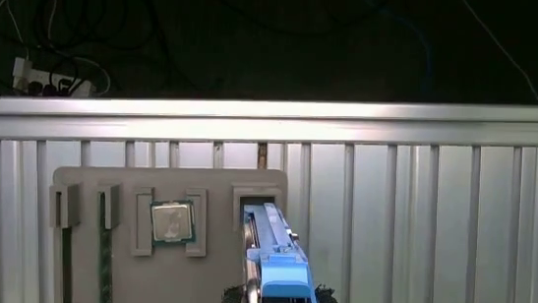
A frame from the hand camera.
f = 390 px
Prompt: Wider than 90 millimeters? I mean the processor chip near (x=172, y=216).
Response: No

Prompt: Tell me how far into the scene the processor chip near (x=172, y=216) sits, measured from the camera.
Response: Approximately 33.3 centimeters

